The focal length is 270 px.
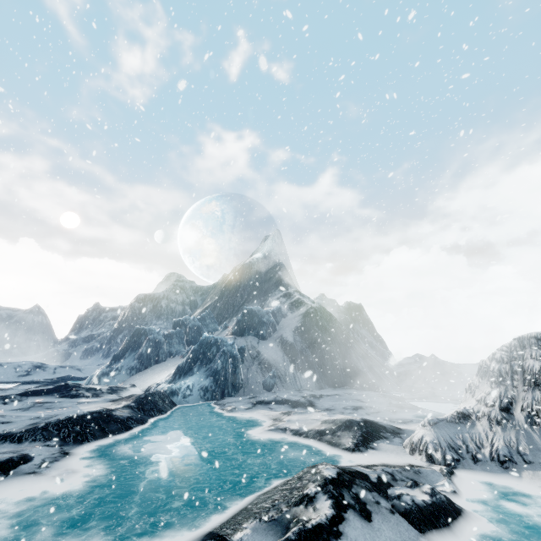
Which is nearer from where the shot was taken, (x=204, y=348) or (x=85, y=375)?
(x=204, y=348)

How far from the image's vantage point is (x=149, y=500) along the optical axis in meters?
7.79

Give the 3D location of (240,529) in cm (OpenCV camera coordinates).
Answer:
(-62, 532, 555)

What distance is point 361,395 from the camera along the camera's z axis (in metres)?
24.2

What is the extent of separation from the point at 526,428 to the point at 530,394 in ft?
5.00

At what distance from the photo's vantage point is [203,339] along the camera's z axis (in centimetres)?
2977

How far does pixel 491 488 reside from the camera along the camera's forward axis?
8.30 metres

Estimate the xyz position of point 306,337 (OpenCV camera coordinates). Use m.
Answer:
(4.51, 8.44, 33.97)

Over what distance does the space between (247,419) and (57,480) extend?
10.3 m

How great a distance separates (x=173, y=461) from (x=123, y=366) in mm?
27277

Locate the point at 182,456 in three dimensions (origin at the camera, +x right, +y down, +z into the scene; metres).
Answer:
(-3.65, 7.70, 11.18)

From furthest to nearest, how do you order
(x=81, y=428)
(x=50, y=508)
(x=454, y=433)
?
(x=81, y=428)
(x=454, y=433)
(x=50, y=508)

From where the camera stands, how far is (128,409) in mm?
16609

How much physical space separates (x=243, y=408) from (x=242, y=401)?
233 centimetres

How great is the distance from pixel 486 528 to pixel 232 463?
785cm

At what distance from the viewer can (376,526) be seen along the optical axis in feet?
18.5

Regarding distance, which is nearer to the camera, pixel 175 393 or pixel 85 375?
pixel 175 393

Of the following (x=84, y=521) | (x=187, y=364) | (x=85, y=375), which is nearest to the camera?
(x=84, y=521)

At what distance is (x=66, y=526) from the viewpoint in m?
6.56

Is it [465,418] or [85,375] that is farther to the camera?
[85,375]

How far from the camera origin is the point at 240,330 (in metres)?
35.3

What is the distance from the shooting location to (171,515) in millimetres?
7020

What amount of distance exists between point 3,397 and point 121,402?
31.7ft
